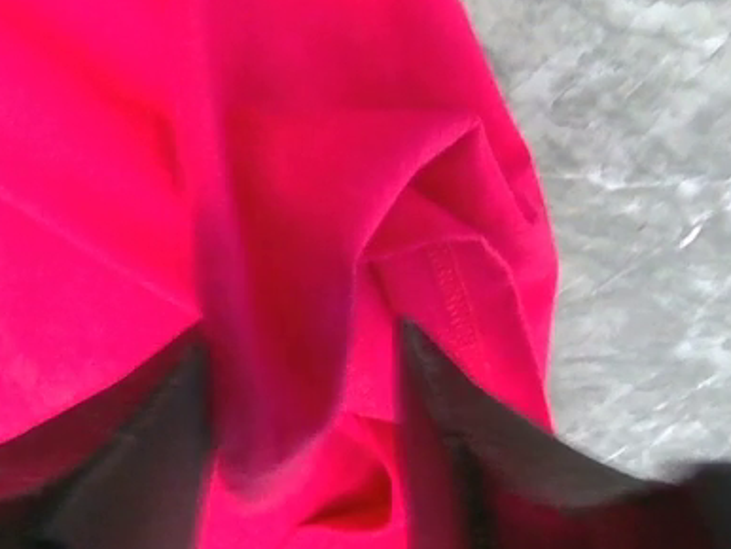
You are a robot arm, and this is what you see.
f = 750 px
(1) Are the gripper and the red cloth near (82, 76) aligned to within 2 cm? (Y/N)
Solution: N
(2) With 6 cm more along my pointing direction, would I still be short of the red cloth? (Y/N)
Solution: N
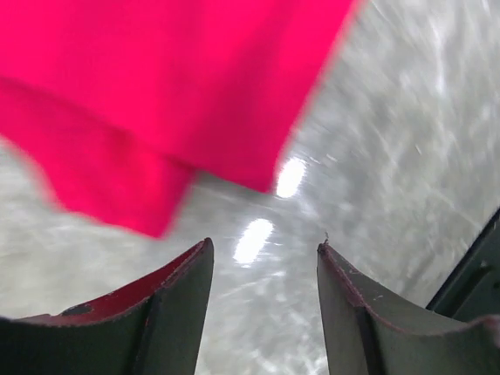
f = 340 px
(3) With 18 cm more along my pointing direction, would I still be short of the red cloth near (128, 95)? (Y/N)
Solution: N
